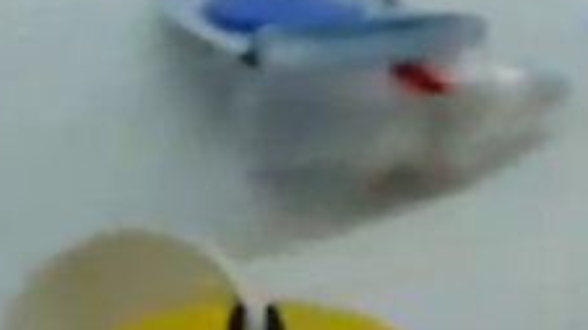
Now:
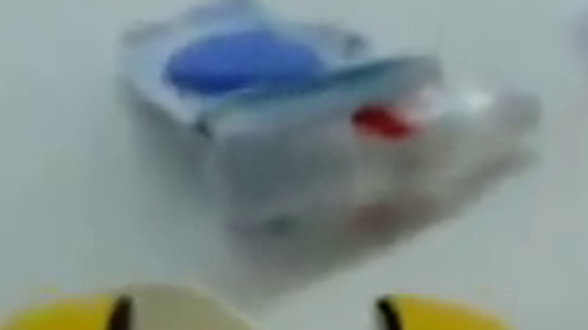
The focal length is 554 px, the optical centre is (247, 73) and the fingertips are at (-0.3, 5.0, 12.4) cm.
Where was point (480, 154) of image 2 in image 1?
[504, 128]
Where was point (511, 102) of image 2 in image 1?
[540, 81]
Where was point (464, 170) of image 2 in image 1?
[488, 142]
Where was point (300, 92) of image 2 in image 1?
[346, 34]
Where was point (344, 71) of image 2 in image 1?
[391, 20]
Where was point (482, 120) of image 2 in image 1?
[512, 94]
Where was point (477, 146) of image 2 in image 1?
[503, 119]
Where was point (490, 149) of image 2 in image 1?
[515, 125]
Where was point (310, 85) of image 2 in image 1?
[356, 30]
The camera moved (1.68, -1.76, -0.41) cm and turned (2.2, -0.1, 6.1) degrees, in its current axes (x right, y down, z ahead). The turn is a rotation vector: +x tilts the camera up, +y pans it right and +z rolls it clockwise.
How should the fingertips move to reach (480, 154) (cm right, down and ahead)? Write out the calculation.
In image 1: (504, 128)
Lens distortion: too large to triangulate
Estimated depth ≈ 26.8 cm
Right of the camera ≈ 12.1 cm
Down from the camera ≈ 4.2 cm
Offset = (right, down, depth) − fingertips = (12.1, 4.2, 26.8) − (-0.3, 5.0, 12.4) = (12.4, -0.8, 14.4) cm
Is that point where the fingertips would close? no
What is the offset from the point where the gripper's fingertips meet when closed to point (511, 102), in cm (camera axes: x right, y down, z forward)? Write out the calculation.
In image 1: (540, 81)
Lens distortion: too large to triangulate
Estimated depth ≈ 26.7 cm
Right of the camera ≈ 13.8 cm
Down from the camera ≈ 1.5 cm
Offset = (right, down, depth) − fingertips = (13.8, 1.5, 26.7) − (-0.3, 5.0, 12.4) = (14.1, -3.5, 14.3) cm
Is that point where the fingertips would close? no
